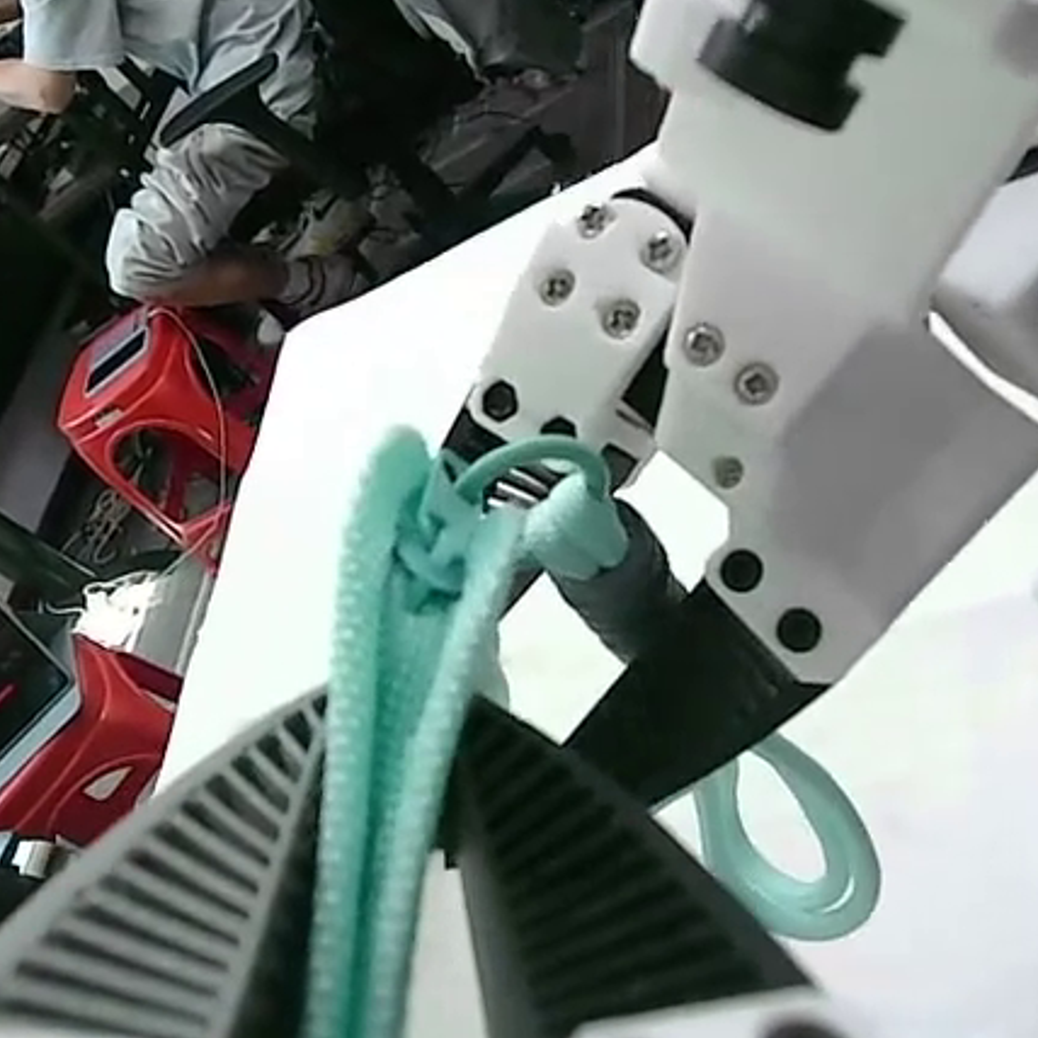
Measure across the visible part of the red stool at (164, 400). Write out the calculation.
Actual size ≈ 40.1 cm
Endpoints: (131, 505), (192, 313)
Apparent size = √((192 − 131)² + (505 − 313)²) = 201 px
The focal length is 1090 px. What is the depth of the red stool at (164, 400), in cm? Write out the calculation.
Distance from the camera = focal length × actual size / apparent size = 1090 × 40.1 / 201 = 217.5 cm
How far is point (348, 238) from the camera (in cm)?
228.7
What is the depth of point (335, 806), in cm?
10.4
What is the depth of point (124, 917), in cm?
9.0
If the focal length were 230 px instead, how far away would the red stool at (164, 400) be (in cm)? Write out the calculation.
Distance from the camera = focal length × actual size / apparent size = 230 × 40.1 / 201 = 45.9 cm
